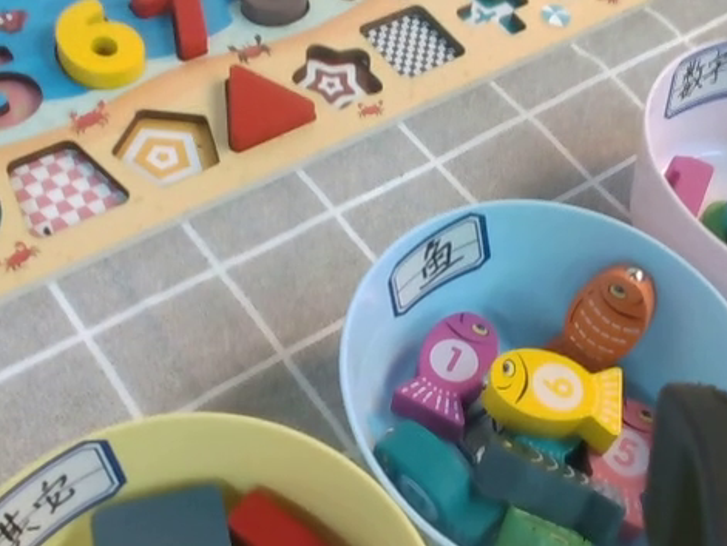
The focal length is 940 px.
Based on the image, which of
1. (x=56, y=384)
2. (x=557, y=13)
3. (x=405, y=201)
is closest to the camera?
(x=56, y=384)

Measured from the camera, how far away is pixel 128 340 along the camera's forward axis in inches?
11.69

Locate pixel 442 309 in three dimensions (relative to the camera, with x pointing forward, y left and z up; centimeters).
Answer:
(30.4, -2.6, -1.2)

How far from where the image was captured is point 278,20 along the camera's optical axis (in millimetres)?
385

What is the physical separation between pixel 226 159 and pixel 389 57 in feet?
0.290

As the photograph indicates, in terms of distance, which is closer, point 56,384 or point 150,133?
point 56,384

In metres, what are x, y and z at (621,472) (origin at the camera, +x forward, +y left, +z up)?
(0.273, -0.075, -0.058)

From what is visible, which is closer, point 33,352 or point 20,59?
point 33,352

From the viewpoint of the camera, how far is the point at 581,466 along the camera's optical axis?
27.5 cm

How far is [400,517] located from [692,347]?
4.38 inches

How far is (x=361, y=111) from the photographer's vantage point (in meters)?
0.365

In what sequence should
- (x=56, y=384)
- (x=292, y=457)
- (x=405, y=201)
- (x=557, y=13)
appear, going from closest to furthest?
(x=292, y=457) < (x=56, y=384) < (x=405, y=201) < (x=557, y=13)

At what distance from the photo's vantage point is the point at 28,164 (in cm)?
33.3

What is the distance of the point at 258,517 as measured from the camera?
240 mm

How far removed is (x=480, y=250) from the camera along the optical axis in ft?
0.958

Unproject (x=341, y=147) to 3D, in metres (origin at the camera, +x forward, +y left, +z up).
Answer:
(0.356, 0.008, 0.048)

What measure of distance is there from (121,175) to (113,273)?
0.041 m

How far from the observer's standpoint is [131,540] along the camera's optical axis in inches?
9.01

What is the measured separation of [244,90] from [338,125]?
3.8 centimetres

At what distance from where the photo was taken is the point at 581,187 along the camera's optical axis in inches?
14.15

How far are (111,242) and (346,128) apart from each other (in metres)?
0.099

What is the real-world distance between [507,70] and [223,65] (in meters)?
0.118
